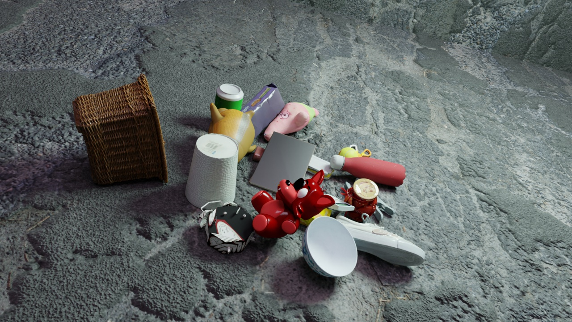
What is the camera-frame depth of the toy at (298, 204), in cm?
99.7
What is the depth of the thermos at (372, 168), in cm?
128.1
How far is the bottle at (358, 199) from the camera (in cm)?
112.5
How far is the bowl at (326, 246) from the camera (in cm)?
96.3
